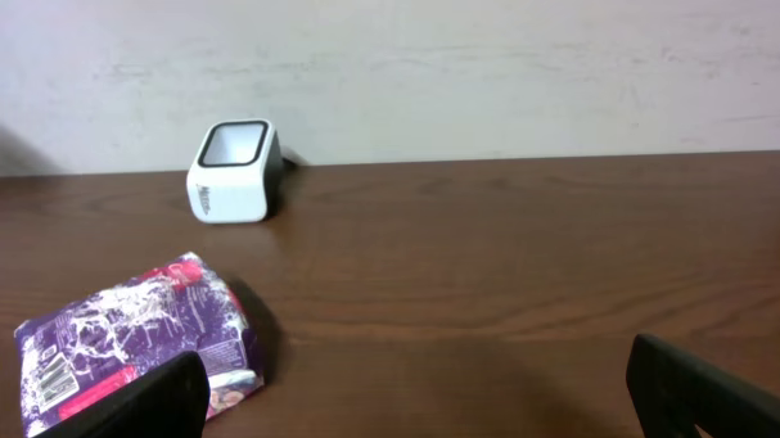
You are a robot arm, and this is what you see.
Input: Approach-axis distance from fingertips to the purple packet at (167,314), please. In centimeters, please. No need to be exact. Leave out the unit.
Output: 14
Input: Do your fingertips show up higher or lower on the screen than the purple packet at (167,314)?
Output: lower
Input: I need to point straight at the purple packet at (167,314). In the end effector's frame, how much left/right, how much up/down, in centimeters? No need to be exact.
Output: left: 15, then down: 8
